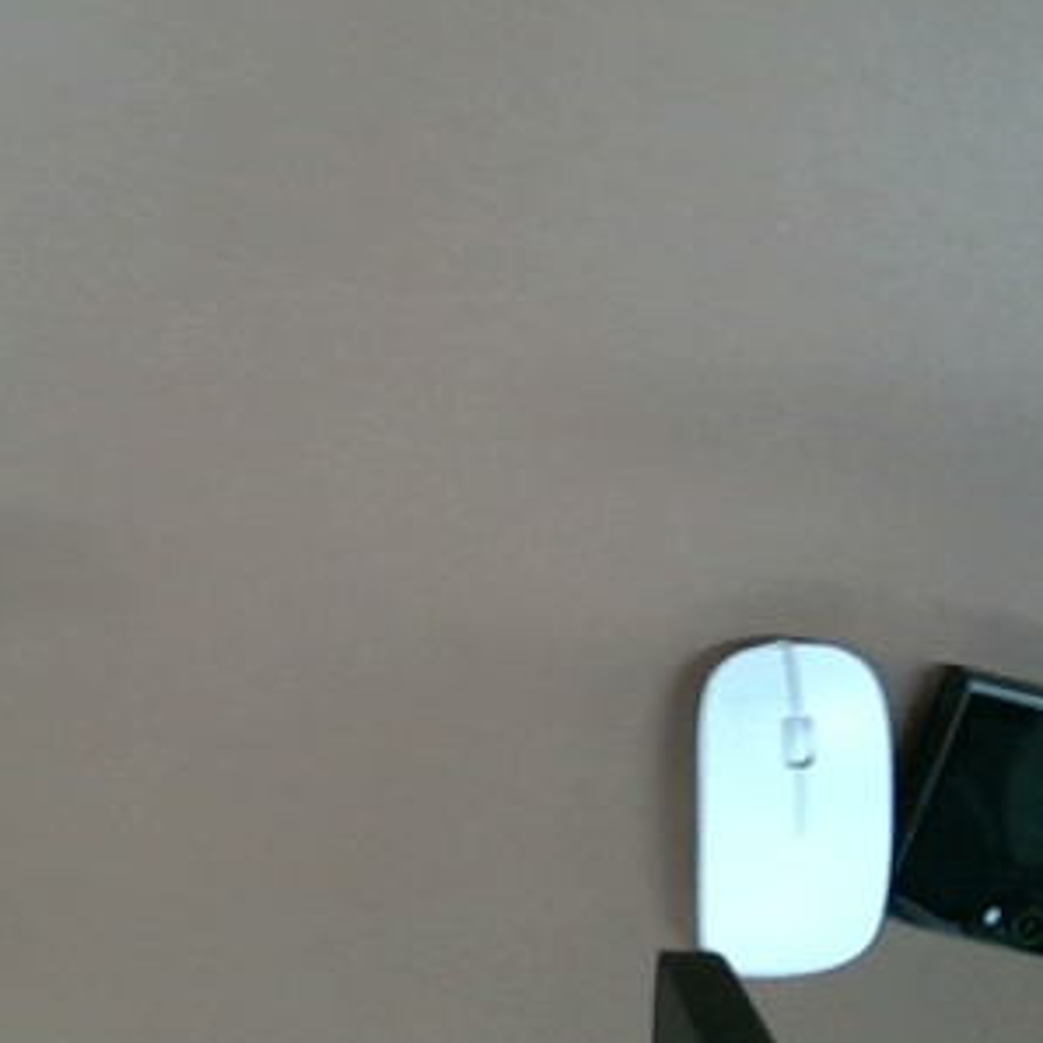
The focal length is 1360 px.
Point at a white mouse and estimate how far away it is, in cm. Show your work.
Location: (792, 726)
Endpoints: (794, 642), (794, 974)
Size in the image = 974 - 642 = 332 px
Actual size ≈ 10.9 cm
Distance from the camera = focal length * actual size / size in the image = 1360 * 10.9 / 332 = 44.7 cm
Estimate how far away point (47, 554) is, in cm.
41.8
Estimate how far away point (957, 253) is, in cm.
39.8
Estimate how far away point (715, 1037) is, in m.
0.13
